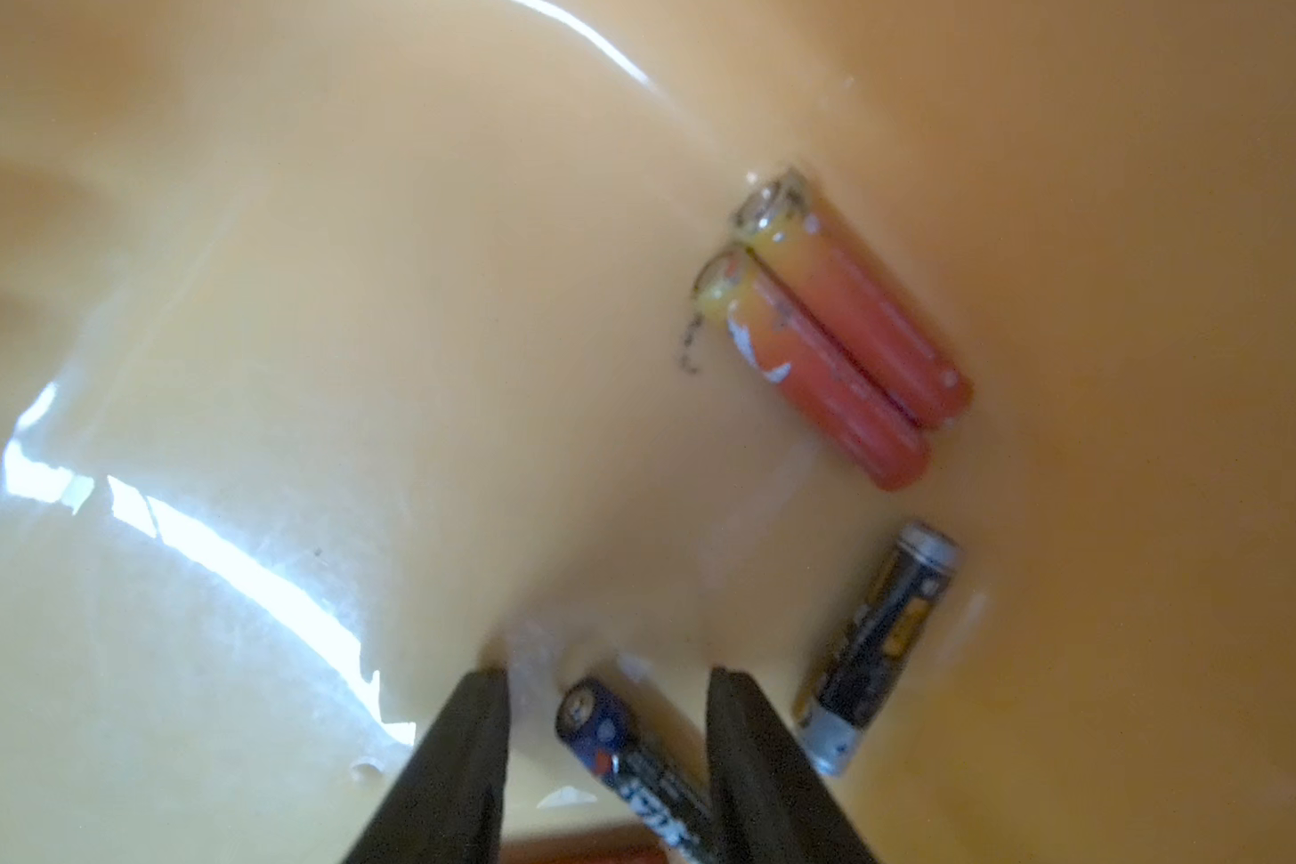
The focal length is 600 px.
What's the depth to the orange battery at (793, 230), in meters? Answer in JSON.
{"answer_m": 0.081}
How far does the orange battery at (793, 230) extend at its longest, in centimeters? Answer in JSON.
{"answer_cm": 4.3}
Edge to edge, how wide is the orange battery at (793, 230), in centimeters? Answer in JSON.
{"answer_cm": 1.1}
